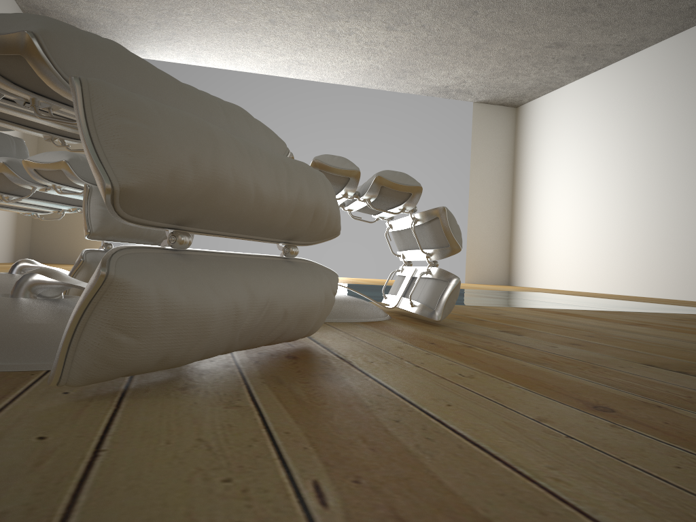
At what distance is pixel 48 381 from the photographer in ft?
1.79

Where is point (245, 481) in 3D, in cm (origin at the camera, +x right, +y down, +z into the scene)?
(-6, 15, 37)

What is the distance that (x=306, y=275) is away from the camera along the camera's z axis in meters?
0.92

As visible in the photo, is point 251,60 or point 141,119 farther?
point 251,60

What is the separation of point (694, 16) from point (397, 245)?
4.73 meters

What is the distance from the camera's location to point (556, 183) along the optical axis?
23.9 feet

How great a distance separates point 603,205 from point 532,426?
6.44 m

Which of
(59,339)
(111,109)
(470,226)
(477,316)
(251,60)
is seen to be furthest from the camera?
(470,226)

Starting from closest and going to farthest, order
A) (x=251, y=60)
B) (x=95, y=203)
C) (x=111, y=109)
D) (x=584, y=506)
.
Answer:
(x=584, y=506)
(x=111, y=109)
(x=95, y=203)
(x=251, y=60)

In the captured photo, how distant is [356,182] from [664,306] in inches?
111

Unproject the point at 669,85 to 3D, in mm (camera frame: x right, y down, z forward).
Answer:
(3006, -1466, 5628)

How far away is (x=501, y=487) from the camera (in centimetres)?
39

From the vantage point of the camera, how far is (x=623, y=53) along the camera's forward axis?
6116 mm

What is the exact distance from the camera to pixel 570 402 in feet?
2.18

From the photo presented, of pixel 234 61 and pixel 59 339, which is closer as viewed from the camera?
pixel 59 339

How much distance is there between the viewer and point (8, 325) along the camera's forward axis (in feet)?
2.42

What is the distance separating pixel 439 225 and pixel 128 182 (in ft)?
3.49

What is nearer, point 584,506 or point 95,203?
point 584,506

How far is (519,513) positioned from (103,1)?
242 inches

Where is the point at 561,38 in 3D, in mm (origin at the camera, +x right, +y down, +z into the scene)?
(2064, -1975, 5817)

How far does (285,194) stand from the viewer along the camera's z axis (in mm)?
813

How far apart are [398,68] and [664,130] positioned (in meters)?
2.88

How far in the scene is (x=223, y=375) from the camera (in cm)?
71
